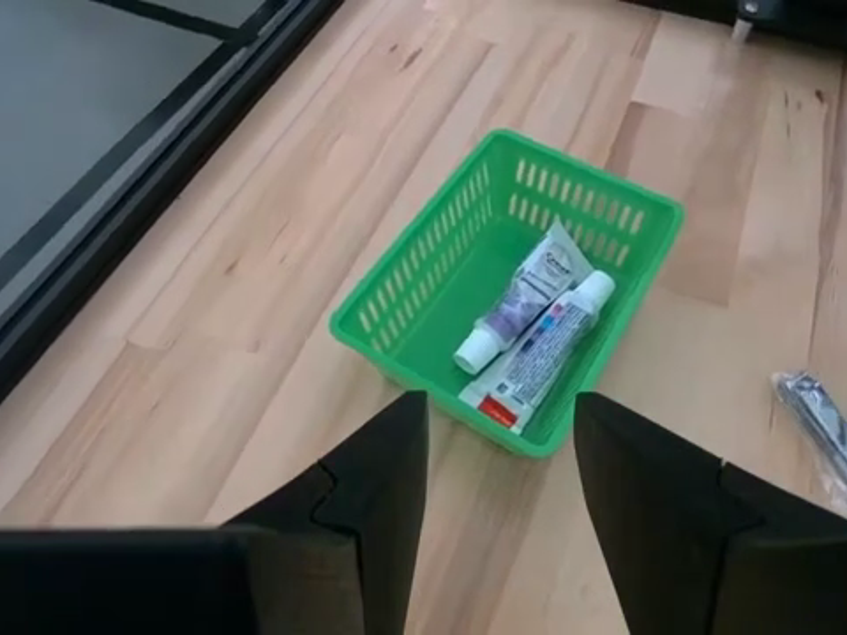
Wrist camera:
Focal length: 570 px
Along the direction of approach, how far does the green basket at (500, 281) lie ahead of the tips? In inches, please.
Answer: 8.7 in
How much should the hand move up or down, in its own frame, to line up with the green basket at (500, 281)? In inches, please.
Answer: 1.4 in down
